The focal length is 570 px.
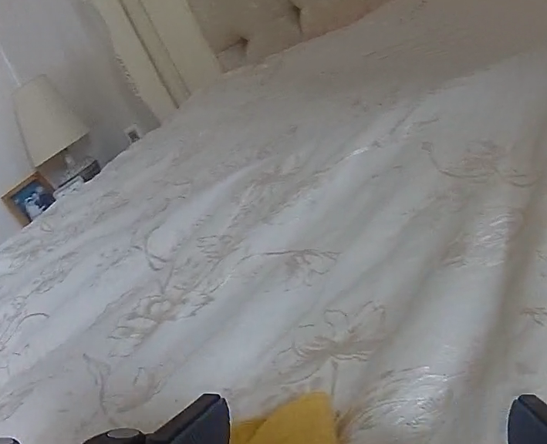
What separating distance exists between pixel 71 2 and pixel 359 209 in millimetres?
1448

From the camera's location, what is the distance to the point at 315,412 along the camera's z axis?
243mm

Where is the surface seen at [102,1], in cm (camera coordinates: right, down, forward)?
(-45.8, -57.3, 138.4)

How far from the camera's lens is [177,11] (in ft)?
4.35

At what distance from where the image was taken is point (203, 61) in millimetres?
1359

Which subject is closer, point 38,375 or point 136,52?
point 38,375

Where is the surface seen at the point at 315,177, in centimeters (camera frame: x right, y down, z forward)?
(3.2, -3.4, 44.0)

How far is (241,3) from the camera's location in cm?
122.2

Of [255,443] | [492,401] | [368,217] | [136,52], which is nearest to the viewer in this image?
[492,401]

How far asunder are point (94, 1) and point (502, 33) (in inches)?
46.04

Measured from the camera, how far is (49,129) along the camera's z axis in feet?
5.21

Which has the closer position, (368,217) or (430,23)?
(368,217)

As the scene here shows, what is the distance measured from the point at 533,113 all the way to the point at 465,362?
0.725 feet

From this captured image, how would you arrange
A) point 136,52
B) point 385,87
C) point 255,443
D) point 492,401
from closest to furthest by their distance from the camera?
point 492,401 → point 255,443 → point 385,87 → point 136,52

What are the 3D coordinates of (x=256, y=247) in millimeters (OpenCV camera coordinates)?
(-12, 18, 412)

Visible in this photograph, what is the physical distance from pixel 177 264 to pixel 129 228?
17.1cm

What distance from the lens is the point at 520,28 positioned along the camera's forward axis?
20.64 inches

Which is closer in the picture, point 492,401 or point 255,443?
point 492,401

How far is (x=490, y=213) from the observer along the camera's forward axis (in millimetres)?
308

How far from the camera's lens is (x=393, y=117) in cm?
46.4

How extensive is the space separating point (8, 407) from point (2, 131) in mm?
1515

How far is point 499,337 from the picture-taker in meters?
0.23

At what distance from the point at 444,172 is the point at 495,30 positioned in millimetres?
279
